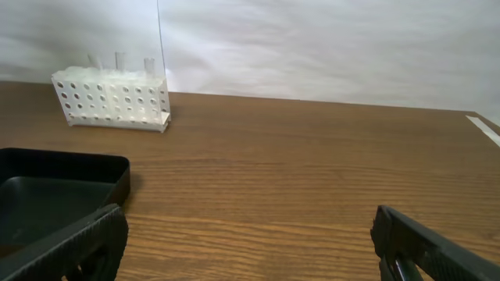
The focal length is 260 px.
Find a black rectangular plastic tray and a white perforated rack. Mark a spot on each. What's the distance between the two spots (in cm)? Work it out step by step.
Black rectangular plastic tray: pixel (58, 184), depth: about 33.3 cm
White perforated rack: pixel (110, 97), depth: about 43.4 cm
Gap across the image: about 13.3 cm
Depth gap = 43.4 - 33.3 = 10.1 cm
Total distance = sqrt(gap across the image^2 + depth gap^2) = sqrt(13.3^2 + 10.1^2) = 16.7 cm
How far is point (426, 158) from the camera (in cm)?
45.0
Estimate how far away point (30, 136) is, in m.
0.42
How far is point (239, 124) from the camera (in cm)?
50.7
